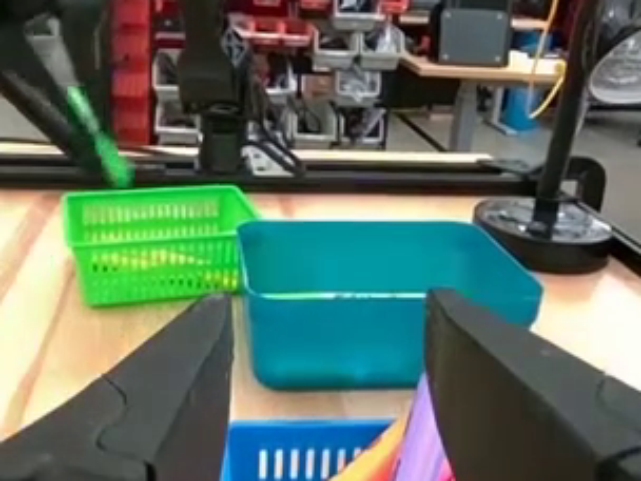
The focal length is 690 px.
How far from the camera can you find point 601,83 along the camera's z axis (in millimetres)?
533

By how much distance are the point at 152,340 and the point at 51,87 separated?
310 mm

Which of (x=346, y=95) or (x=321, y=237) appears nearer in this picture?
(x=321, y=237)

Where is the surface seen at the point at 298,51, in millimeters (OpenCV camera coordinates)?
(-77, -626, 2246)

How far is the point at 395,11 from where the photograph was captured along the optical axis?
2.221 m

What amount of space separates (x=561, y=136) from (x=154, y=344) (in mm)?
625

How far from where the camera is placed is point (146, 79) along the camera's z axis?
7.942ft

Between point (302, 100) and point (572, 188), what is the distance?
1.620 m

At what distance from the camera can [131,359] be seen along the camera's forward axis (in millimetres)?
80

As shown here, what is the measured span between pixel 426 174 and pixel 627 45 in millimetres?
341

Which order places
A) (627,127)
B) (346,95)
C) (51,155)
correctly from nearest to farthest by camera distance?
1. (51,155)
2. (346,95)
3. (627,127)

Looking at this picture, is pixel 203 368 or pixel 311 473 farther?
pixel 311 473

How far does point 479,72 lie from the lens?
2.208 meters

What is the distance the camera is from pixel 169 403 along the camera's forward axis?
0.069 metres

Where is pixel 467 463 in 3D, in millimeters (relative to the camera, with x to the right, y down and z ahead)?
(19, 29, 93)

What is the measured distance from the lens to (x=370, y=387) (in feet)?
1.408

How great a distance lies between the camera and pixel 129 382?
73 mm

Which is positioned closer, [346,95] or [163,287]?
[163,287]

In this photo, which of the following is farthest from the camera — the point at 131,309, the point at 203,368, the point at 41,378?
the point at 131,309

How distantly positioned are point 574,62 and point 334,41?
5.624 ft

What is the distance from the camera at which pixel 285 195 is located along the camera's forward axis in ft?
2.483

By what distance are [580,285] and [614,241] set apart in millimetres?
90

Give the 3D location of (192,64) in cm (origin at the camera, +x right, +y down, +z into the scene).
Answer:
(-13.1, -17.9, 68.1)
